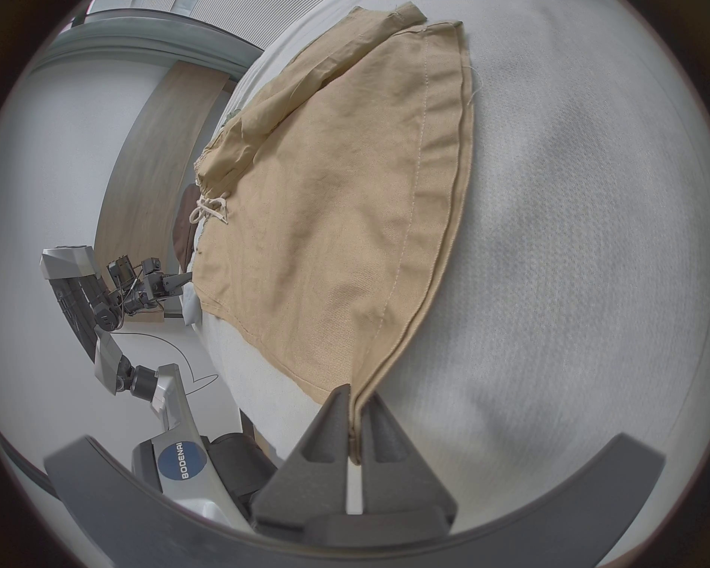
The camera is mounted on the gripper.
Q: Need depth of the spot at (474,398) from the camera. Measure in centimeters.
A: 6.2 cm
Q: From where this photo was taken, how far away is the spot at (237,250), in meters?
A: 0.212 m
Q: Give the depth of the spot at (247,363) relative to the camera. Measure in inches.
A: 8.1 in
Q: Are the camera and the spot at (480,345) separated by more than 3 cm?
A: yes
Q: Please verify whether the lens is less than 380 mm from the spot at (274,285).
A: yes
